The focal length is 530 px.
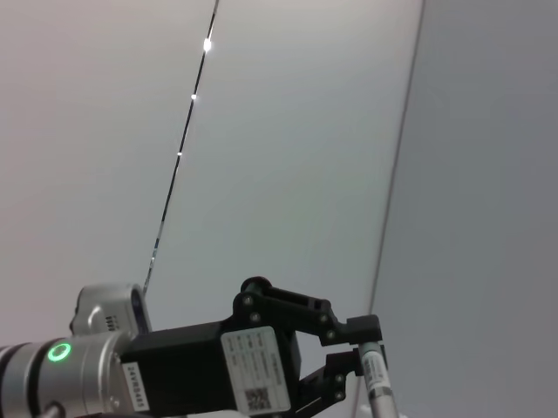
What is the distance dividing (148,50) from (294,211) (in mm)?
321

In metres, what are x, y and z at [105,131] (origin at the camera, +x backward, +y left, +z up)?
(-0.740, 0.250, 0.110)

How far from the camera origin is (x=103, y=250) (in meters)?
0.727

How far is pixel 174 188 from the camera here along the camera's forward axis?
0.770 m

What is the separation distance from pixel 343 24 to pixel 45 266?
1.939 feet

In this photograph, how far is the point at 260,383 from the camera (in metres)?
0.268

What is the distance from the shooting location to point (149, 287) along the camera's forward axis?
749 millimetres

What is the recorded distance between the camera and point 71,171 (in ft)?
2.359

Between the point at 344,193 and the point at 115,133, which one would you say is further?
the point at 344,193

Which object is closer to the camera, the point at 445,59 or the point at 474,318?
the point at 474,318

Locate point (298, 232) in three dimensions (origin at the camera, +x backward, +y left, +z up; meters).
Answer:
(-0.821, -0.022, -0.036)

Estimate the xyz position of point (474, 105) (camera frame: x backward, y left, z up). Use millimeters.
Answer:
(-753, -269, 148)

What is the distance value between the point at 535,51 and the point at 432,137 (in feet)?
0.635

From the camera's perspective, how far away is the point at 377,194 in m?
0.872

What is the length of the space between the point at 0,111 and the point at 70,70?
0.106m

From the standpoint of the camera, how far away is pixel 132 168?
2.455 feet

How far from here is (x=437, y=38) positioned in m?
0.876

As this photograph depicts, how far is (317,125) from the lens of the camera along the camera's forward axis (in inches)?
33.44

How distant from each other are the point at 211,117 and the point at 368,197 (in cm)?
28.3

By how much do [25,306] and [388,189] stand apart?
1.853 feet

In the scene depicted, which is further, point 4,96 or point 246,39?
point 246,39
